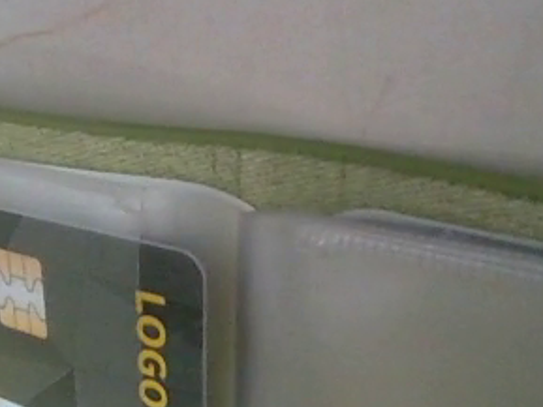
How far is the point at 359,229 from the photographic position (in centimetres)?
7.7

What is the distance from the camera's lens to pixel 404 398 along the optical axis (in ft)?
0.259

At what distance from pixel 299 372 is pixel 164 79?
3.8 centimetres

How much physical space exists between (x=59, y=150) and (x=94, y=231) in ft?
0.035

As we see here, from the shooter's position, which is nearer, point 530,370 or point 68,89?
point 530,370

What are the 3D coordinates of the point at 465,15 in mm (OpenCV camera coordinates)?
(18, -17, 71)

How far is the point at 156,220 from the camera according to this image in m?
0.084

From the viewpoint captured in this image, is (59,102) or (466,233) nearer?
(466,233)

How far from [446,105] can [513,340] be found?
0.024m

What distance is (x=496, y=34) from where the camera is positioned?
0.070 m

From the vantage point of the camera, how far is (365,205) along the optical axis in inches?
3.04

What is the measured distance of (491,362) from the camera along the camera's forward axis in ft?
0.246

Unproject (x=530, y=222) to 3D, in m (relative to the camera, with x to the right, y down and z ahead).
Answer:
(0.025, 0.002, 0.072)

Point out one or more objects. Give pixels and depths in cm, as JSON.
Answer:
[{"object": "dark card", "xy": [42, 387], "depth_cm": 9.8}, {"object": "card holder", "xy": [485, 201], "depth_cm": 7.3}]

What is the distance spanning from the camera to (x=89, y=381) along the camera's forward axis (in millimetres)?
94

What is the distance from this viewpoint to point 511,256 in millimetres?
73

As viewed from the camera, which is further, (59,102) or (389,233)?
(59,102)
